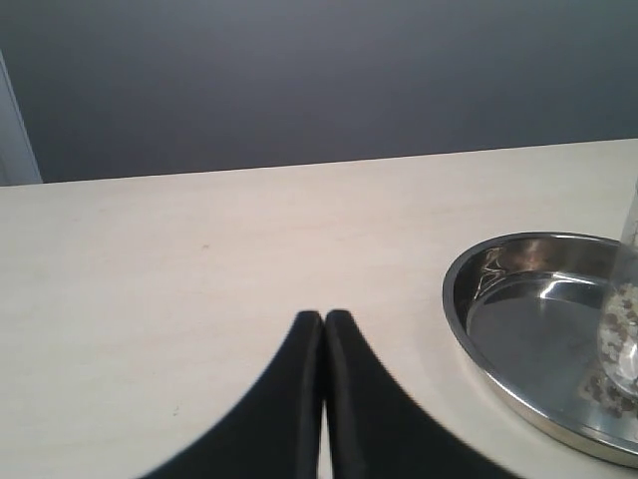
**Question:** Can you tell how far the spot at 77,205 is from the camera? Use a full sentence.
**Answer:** The z-distance from the camera to the spot at 77,205 is 55.9 centimetres.

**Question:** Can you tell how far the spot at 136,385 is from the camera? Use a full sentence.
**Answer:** The z-distance from the camera to the spot at 136,385 is 32.8 centimetres.

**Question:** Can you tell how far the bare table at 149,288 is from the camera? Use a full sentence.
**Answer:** The z-distance from the camera to the bare table at 149,288 is 42.2 centimetres.

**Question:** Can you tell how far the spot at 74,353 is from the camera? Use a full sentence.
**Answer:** The z-distance from the camera to the spot at 74,353 is 35.5 centimetres.

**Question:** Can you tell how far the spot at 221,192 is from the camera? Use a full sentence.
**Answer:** The z-distance from the camera to the spot at 221,192 is 58.8 centimetres.

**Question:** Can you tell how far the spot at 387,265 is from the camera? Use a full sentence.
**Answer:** The z-distance from the camera to the spot at 387,265 is 45.0 centimetres.

